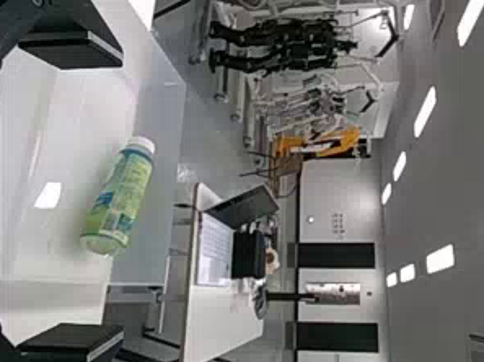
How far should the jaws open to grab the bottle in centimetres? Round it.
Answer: 5 cm.
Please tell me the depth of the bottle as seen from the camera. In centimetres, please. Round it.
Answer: 45 cm.
